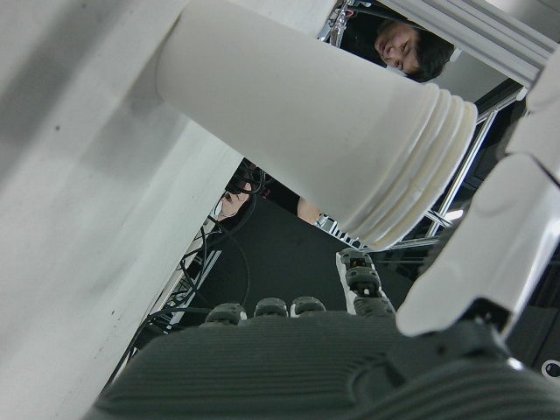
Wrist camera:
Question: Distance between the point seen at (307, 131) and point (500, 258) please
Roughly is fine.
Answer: 97 millimetres

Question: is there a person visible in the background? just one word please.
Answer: yes

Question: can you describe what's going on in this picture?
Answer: a robot hand with dark, ridged padding and white finger parts is close to a pale cylindrical container with a ridged rim, on a light surface. the view is tilted, and a couple of people can be seen in the background. there are also metal frames and dark cables around.

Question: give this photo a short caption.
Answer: robot hand near a white container

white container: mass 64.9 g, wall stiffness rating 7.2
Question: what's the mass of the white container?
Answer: the white container has a mass of 64.9 g.

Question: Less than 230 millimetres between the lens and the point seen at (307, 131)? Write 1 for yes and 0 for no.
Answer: 1

